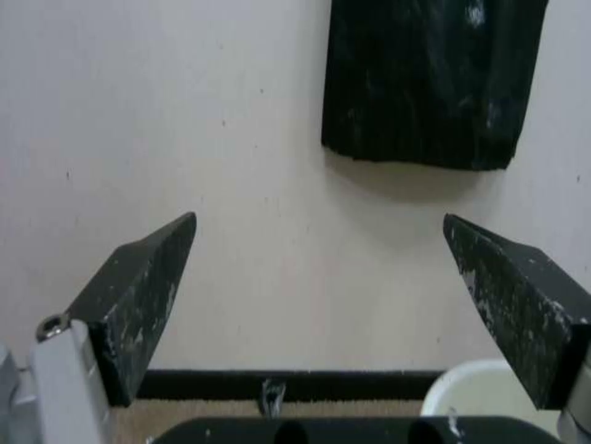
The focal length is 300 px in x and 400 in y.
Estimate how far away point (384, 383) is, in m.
0.629
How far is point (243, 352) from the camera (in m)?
0.597
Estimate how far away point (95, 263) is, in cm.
52.8
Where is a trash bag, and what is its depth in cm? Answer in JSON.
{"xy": [428, 87], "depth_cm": 41.9}
